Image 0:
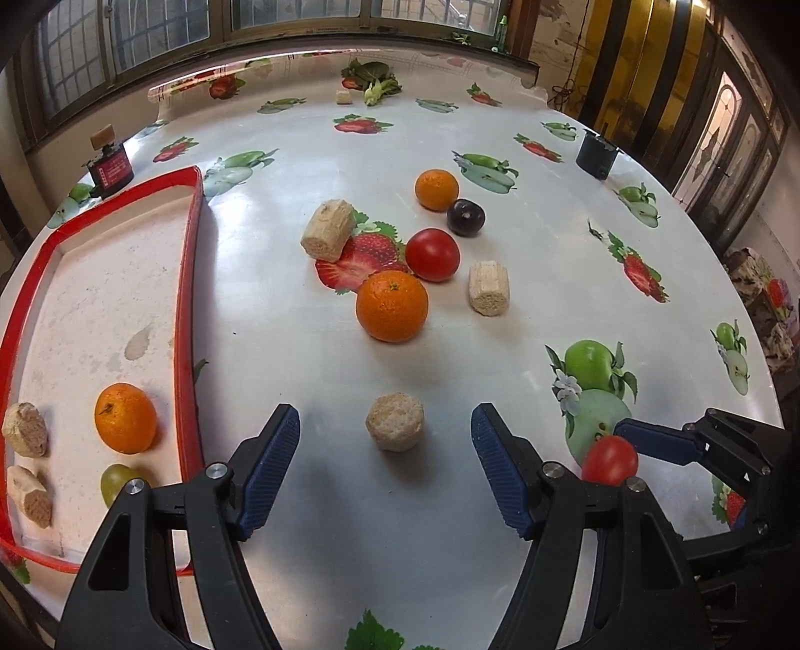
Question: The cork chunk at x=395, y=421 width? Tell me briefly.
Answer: roughly 0.024 m

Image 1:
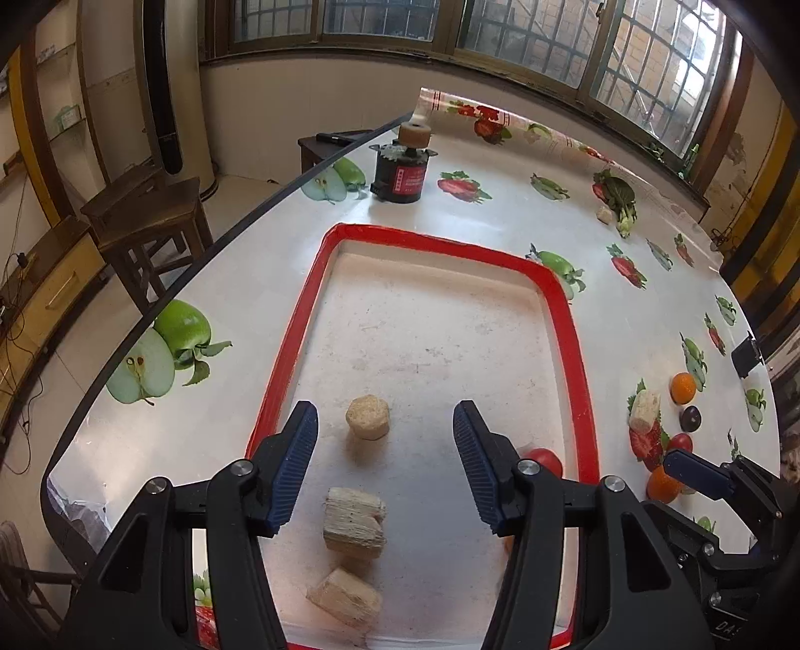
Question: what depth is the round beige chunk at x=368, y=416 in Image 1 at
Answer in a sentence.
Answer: I'd estimate 0.165 m.

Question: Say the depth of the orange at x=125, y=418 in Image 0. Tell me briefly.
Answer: About 0.096 m from the camera.

